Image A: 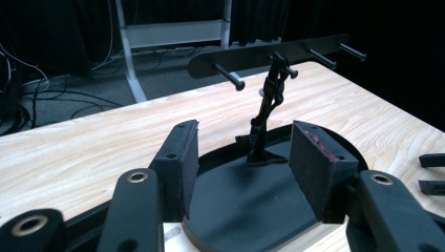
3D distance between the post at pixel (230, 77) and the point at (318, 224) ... 222 mm
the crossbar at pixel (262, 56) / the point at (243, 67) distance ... 25 mm
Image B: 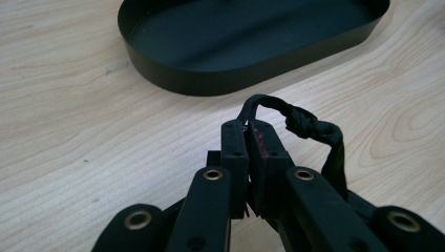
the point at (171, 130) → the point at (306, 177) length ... 126 mm
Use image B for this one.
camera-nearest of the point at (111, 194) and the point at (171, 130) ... the point at (111, 194)
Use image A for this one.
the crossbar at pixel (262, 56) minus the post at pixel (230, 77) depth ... 45 mm
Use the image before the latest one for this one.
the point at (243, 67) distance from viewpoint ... 228 mm
